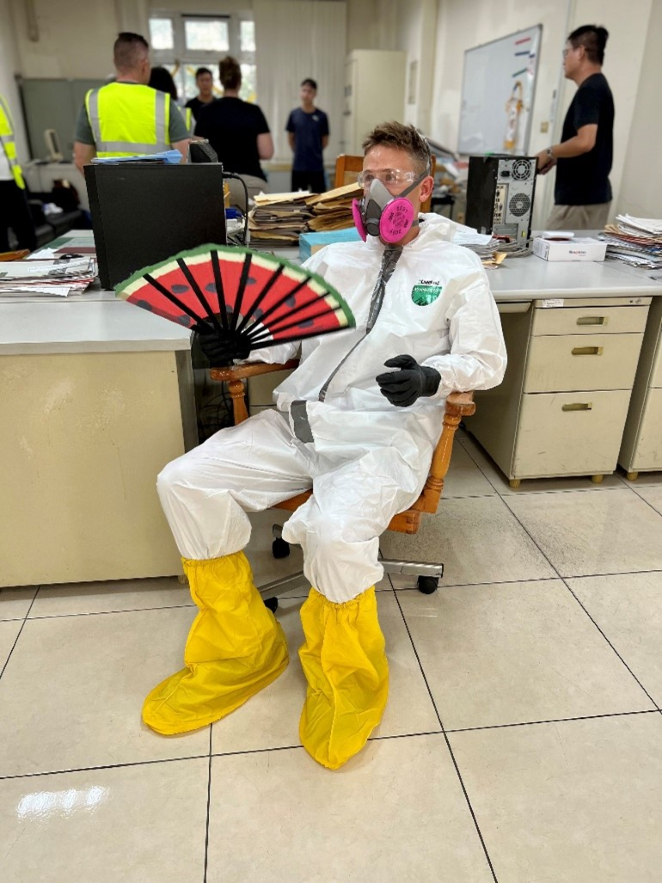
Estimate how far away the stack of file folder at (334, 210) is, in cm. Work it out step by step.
Edge pixels: (311, 197), (359, 196)
Physical size ≈ 18.7 cm
Apparent size = √((359 - 311)² + (197 - 196)²) = 48 px
Focal length ≈ 640 px
Distance = focal length × physical size / apparent size = 640 × 18.7 / 48 = 249.3 cm
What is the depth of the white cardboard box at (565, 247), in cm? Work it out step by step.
Edge pixels: (532, 247), (606, 247)
Physical size ≈ 28.5 cm
Apparent size = 606 - 532 = 74 px
Distance = focal length × physical size / apparent size = 640 × 28.5 / 74 = 246.5 cm
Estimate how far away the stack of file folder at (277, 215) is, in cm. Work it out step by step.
Edge pixels: (248, 219), (310, 219)
Physical size ≈ 24.6 cm
Apparent size = 310 - 248 = 62 px
Distance = focal length × physical size / apparent size = 640 × 24.6 / 62 = 253.9 cm
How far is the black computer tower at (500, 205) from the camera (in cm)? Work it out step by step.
Edge pixels: (502, 154), (502, 240)
Physical size ≈ 33.7 cm
Apparent size = 240 - 154 = 86 px
Distance = focal length × physical size / apparent size = 640 × 33.7 / 86 = 250.8 cm
